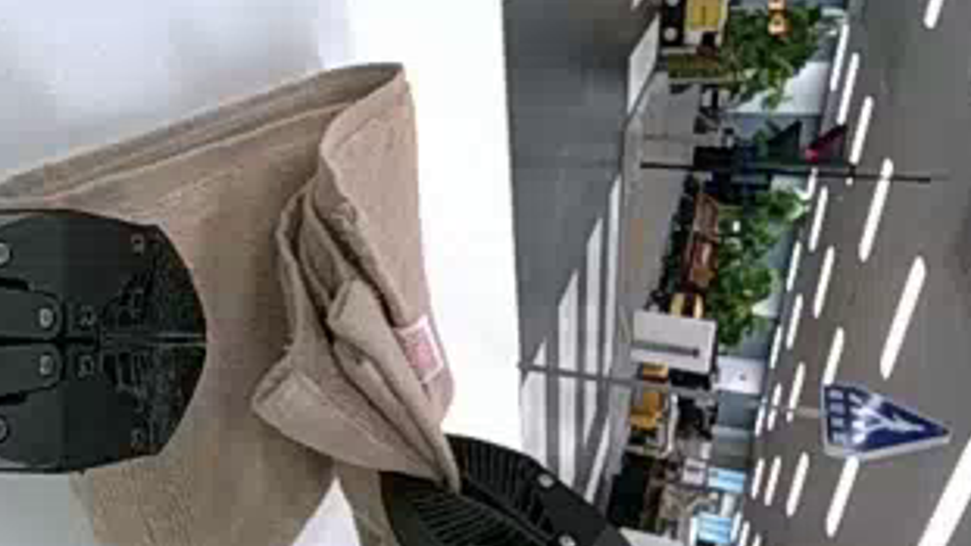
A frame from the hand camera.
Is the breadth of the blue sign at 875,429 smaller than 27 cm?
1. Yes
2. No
2.
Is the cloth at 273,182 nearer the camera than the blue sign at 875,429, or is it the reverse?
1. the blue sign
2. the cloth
2.
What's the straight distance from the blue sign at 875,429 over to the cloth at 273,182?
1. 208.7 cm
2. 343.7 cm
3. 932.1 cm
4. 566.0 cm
2.
